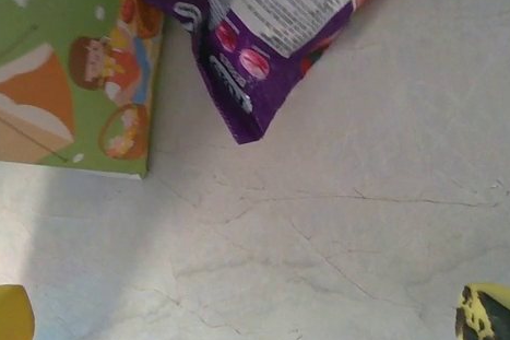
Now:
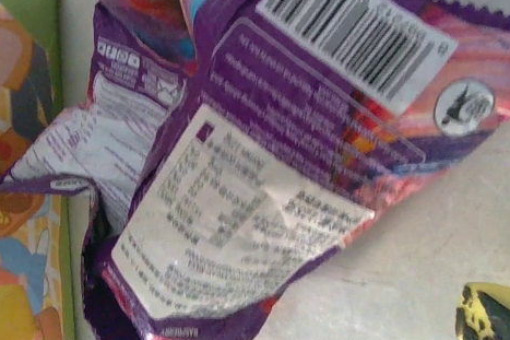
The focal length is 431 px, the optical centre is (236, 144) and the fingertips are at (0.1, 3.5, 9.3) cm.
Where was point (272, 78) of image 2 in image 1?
out of view
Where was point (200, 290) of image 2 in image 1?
[280, 13]
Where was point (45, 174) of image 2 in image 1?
out of view
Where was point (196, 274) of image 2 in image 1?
[281, 0]
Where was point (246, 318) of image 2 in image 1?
[293, 66]
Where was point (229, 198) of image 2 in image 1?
out of view
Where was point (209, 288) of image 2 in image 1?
[285, 12]
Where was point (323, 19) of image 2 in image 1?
out of view
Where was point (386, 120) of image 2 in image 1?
out of view
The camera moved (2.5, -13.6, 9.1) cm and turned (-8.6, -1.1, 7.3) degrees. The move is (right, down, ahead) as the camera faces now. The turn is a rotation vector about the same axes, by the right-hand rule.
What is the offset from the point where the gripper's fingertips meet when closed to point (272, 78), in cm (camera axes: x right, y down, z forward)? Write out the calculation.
In image 1: out of view, so can't triangulate
Estimated depth ≈ 8.4 cm
Right of the camera = (x - centre x) × depth / focal length = (272 - 236) × 8.4 / 431 = 0.7 cm
Down from the camera = (y - centre y) × depth / focal length = (78 - 144) × 8.4 / 431 = -1.3 cm
From the fingertips = (right, down, depth) - fingertips = (0.7, -1.3, 8.4) - (0.1, 3.5, 9.3) = (0.6, -4.8, -0.9) cm
Would closing now pinch that exact spot? no
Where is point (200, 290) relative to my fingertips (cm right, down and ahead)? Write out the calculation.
In image 1: (280, 13)
Lens distortion: small
Corrected for the turn = (280, 13) rotated by (8.6, 1.1, -7.3) degrees = (269, -67)
Parallax in y = -67 - 290 = -357 px
Pixels from centre = -67 - 144 = -211 px
Depth = (focal length × move down - pixels from centre × move ahead) / parallax = (431 × (-13.6) - (-211) × 9.1) / (-357) = (-5861.6 - (-1920.1)) / (-357) = -3941.5 / (-357) = 11.0 cm
Right of the camera = (x - centre x) × depth / focal length = (200 - 236) × 11.0 / 431 = -0.9 cm
Down from the camera = (y - centre y) × depth / focal length = (290 - 144) × 11.0 / 431 = 3.7 cm
From the fingertips = (right, down, depth) - fingertips = (-0.9, 3.7, 11.0) - (0.1, 3.5, 9.3) = (-1.0, 0.2, 1.7) cm
Would closing now pinch that exact spot? maybe
